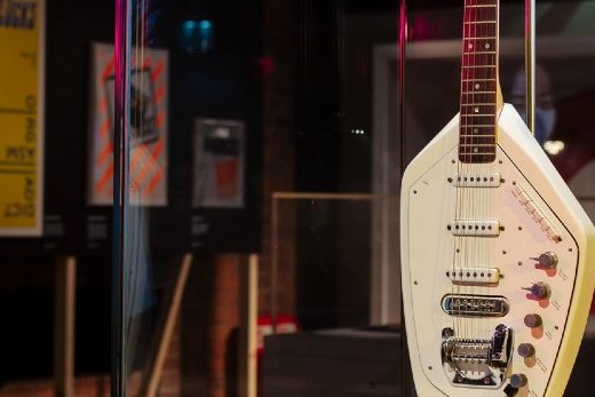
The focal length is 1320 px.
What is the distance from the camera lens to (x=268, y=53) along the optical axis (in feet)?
15.7

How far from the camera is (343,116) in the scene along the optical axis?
10.1 ft

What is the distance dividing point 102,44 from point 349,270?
1.86 meters

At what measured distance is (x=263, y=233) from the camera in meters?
4.88

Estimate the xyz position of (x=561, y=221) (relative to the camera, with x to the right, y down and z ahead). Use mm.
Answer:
(368, 32, 1857)

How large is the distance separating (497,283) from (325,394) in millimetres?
820

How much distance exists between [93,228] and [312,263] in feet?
5.01

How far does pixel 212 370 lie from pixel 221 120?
2.98 feet

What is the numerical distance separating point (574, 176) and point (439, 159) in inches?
55.1

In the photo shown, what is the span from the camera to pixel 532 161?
6.20 feet

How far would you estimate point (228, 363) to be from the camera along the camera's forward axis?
14.4 feet

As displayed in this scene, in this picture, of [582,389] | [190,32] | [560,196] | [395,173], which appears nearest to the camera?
[560,196]

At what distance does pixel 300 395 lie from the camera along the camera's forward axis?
2.75 metres

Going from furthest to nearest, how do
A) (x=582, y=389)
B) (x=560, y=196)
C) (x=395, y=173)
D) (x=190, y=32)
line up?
(x=190, y=32) > (x=395, y=173) > (x=582, y=389) > (x=560, y=196)

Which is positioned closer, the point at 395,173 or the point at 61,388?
the point at 395,173

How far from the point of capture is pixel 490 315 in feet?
6.34

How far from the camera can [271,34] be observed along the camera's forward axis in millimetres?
4514

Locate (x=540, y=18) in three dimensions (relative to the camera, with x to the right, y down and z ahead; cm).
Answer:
(76, -56, 415)

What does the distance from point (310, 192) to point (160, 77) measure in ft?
3.19

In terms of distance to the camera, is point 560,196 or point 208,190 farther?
point 208,190

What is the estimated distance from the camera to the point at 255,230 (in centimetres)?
492

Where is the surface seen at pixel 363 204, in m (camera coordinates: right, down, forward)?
(0.16, 0.01, 3.28)

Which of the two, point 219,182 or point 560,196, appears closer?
point 560,196
